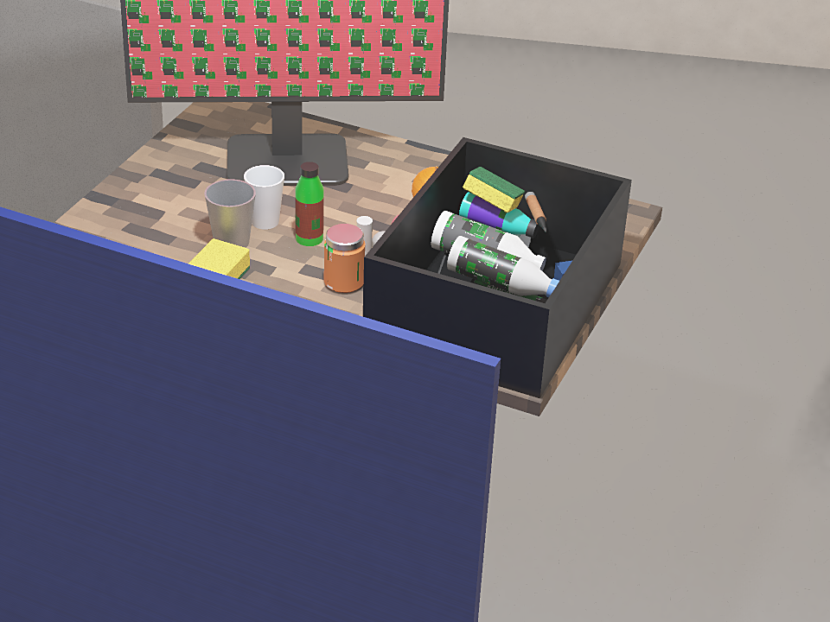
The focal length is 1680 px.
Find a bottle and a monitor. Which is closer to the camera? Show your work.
Bottle: pixel (498, 269), depth: about 259.7 cm
Monitor: pixel (284, 65), depth: about 297.6 cm
Comparison: 259.7 < 297.6
Closer to the camera: bottle
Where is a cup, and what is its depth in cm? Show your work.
Position in the image: (266, 194)
Edge pixels: (264, 165), (264, 228)
Size in the image = 228 - 165 = 63 px
Physical size: about 10.9 cm
Depth = focal length * physical size / size in the image = 1680 * 10.9 / 63 = 290.7 cm
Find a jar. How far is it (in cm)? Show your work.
Position in the image: (344, 257)
Edge pixels: (344, 224), (344, 292)
Size in the image = 292 - 224 = 68 px
Physical size: about 11.2 cm
Depth = focal length * physical size / size in the image = 1680 * 11.2 / 68 = 276.7 cm
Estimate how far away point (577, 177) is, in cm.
280.0
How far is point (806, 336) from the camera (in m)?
3.968
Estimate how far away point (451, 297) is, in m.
2.538
